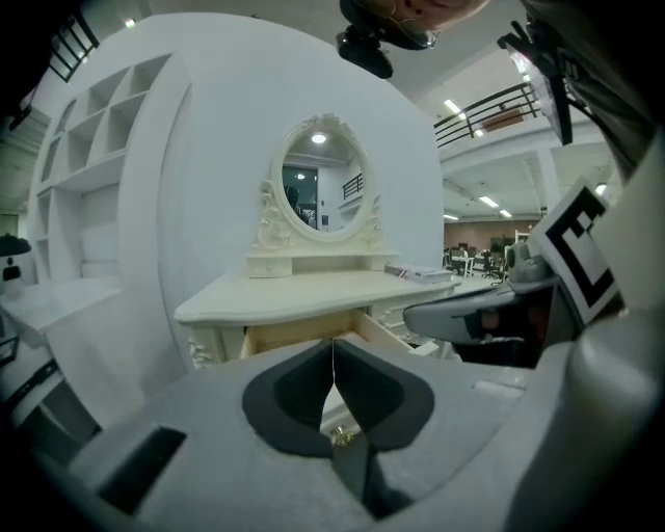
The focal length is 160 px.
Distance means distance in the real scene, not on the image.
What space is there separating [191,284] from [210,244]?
209mm

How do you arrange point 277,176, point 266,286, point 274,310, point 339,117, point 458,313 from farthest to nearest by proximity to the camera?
point 339,117 → point 277,176 → point 266,286 → point 274,310 → point 458,313

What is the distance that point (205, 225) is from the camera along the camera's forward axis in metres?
0.577

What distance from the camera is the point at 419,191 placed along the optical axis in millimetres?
1010

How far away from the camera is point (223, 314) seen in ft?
0.912

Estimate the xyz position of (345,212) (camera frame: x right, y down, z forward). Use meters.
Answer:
(0.068, -0.282, 0.836)

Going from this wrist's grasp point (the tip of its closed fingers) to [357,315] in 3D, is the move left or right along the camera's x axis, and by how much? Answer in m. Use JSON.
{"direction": "right", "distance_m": 0.067}

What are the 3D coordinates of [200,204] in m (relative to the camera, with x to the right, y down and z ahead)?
(-0.597, -0.267, 0.555)

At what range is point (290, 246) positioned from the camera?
0.704 meters

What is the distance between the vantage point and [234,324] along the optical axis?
28.4cm

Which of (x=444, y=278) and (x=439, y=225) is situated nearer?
(x=444, y=278)

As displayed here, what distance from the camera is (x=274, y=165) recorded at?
63.1cm

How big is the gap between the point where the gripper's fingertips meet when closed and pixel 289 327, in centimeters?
34.8

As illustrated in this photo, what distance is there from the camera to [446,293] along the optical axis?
54.0 cm

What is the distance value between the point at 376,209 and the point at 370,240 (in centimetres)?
18.3

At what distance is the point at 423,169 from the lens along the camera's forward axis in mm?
1018

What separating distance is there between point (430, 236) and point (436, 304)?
1212mm

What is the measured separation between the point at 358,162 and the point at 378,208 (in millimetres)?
295

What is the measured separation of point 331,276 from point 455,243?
18.336 ft

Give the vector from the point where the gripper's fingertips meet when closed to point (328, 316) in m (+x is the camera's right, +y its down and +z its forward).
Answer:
(-0.021, 0.104, 0.342)

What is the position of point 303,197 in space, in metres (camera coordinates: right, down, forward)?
(-0.145, -0.328, 0.741)

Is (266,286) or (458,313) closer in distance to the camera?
(458,313)

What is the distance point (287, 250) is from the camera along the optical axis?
27.00 inches

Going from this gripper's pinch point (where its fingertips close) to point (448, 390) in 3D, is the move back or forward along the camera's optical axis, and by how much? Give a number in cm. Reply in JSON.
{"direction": "back", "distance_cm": 6.7}

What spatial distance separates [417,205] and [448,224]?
16.141 feet

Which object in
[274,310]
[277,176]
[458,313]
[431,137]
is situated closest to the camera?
[458,313]

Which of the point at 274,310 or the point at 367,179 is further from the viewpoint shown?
the point at 367,179
